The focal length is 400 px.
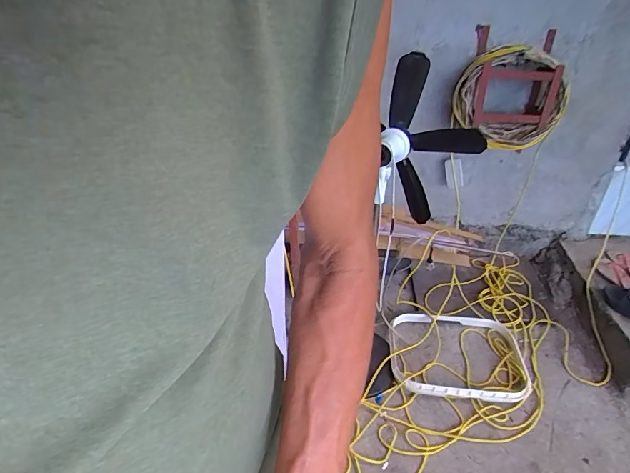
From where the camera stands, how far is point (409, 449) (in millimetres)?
1181

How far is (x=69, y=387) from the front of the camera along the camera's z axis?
0.20 metres

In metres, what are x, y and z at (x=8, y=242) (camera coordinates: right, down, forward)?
(-0.116, 0.002, 0.153)

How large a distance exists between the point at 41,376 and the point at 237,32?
17.7 centimetres

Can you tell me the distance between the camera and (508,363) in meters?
1.39

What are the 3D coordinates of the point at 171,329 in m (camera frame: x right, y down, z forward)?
(-0.075, 0.049, 0.210)

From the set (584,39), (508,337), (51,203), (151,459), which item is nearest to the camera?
(51,203)

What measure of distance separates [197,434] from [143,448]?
30 millimetres

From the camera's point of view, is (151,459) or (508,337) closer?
(151,459)

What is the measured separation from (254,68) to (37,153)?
3.63 inches

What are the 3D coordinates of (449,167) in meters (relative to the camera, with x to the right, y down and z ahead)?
(0.490, -0.251, 1.463)

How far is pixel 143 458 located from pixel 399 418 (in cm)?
117.0

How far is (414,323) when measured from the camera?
5.117 ft

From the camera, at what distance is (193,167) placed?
18.5cm

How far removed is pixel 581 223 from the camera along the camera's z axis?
1641 mm

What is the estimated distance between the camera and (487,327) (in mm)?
1504

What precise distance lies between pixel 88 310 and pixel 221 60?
127 mm

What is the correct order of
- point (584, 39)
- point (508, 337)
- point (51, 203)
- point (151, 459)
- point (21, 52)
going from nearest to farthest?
point (21, 52), point (51, 203), point (151, 459), point (584, 39), point (508, 337)

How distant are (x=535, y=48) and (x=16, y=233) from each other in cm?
143.7

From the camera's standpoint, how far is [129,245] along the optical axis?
0.17 metres

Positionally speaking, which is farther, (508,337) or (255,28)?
(508,337)

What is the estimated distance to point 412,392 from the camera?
129.9 centimetres

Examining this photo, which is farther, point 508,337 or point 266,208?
point 508,337
